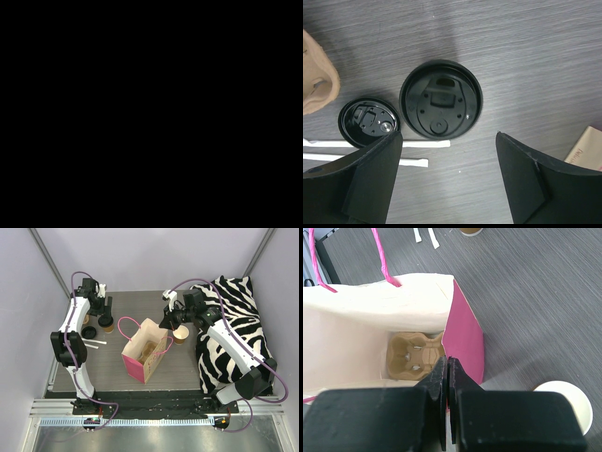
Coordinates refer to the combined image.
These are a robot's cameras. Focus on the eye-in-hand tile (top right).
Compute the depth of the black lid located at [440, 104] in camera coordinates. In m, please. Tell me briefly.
About 0.184 m from the camera.
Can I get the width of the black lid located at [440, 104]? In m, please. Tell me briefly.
Probably around 0.085 m.
